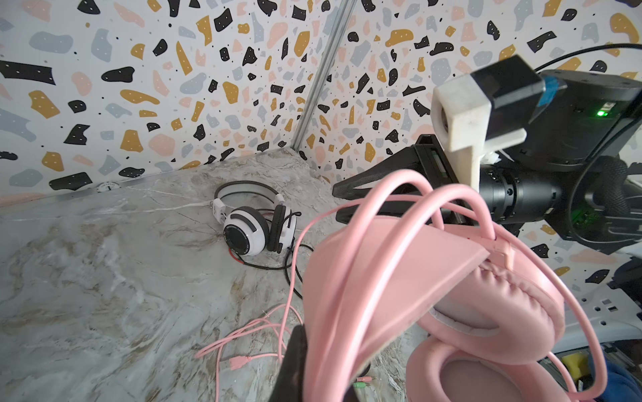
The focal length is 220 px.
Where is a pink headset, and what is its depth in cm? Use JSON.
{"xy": [442, 278], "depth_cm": 7.6}
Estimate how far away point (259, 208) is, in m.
0.599
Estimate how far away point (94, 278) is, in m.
0.362
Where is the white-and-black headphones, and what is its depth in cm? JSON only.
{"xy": [248, 233], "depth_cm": 44.1}
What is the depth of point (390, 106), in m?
0.715
